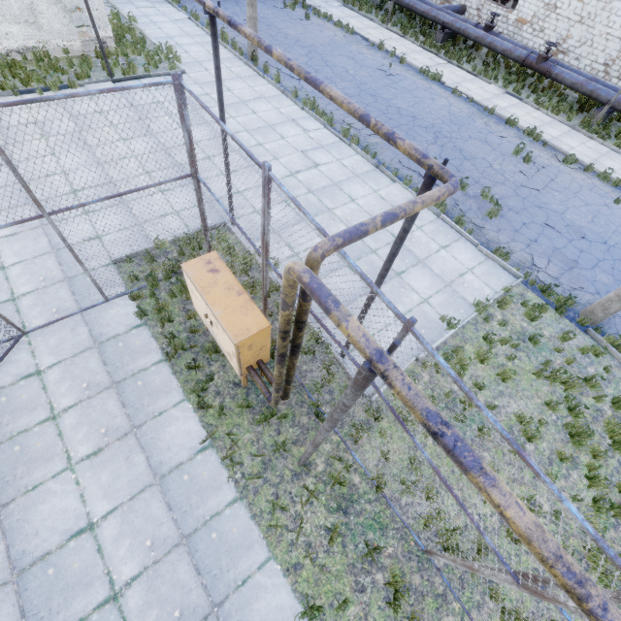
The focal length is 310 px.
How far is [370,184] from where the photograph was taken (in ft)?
34.9

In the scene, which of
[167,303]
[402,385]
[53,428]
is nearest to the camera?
[402,385]

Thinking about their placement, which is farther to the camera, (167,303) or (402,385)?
(167,303)

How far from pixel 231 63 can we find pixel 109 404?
52.2 feet

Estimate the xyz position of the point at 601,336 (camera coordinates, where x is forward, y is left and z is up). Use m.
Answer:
(8.22, -7.69, -0.68)

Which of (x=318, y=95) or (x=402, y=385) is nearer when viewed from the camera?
(x=402, y=385)

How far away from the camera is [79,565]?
4492 mm

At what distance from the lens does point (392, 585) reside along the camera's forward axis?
4621mm

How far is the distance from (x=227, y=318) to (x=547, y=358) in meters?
7.70

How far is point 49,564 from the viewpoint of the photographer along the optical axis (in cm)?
446

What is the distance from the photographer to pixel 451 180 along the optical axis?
118 inches

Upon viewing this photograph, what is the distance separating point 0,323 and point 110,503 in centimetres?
389

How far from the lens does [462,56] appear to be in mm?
19297

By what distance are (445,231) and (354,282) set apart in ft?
12.9

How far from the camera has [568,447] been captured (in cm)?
642

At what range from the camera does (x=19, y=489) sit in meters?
4.88

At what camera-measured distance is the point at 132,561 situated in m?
4.59

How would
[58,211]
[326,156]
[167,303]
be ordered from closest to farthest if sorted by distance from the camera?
[58,211] < [167,303] < [326,156]

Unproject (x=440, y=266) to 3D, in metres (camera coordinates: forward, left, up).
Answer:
(8.88, -3.70, 1.26)

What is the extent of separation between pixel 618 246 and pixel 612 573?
997cm

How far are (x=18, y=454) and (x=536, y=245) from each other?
13.7 m

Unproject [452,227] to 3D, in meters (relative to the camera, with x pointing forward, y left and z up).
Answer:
(9.89, -4.53, 2.64)
